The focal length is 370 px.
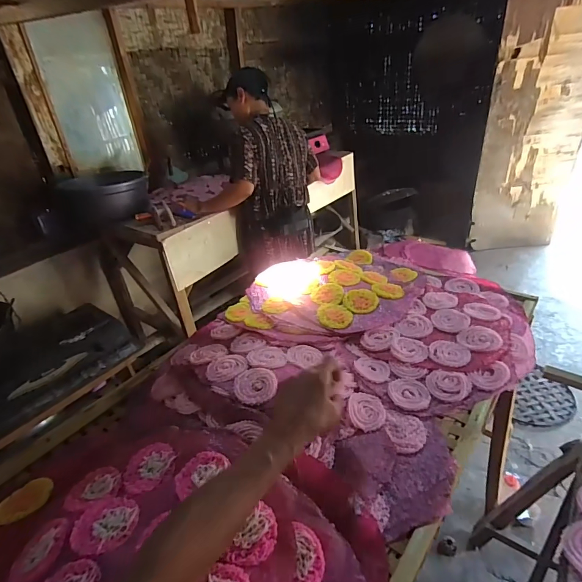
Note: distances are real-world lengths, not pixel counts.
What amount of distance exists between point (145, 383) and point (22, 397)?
1077 millimetres

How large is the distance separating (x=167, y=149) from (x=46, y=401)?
157.5cm

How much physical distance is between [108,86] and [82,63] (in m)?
0.152

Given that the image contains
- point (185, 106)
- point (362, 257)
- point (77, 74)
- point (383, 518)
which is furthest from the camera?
point (185, 106)

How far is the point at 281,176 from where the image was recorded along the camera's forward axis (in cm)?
172.3

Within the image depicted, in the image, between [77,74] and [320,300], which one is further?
[77,74]

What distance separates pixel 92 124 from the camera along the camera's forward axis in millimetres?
1917

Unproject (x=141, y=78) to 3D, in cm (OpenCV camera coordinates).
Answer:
(-81.8, -116.4, 207.0)

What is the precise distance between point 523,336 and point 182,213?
1.519 m

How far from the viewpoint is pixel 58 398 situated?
151.3cm

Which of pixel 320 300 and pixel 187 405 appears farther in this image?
pixel 320 300

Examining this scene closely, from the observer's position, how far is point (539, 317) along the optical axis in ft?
6.998

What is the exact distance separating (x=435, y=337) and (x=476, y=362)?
97 millimetres

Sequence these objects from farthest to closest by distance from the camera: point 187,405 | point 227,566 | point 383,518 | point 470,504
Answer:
point 470,504, point 187,405, point 383,518, point 227,566

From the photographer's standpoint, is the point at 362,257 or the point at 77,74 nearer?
the point at 362,257

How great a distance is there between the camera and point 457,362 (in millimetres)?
704

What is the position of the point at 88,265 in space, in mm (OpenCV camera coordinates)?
(-1096, -138, 2024)

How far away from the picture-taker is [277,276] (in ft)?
3.332

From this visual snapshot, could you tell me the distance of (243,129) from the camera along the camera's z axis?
5.294 feet

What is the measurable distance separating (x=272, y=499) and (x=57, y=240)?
5.989 feet

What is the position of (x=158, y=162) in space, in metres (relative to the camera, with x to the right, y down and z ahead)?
(-0.801, -0.776, 2.275)

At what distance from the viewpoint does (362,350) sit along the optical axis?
0.781 meters

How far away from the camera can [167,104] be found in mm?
2234
